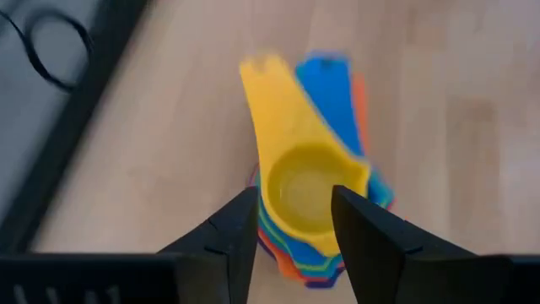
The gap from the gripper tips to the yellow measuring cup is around 5.1 cm.
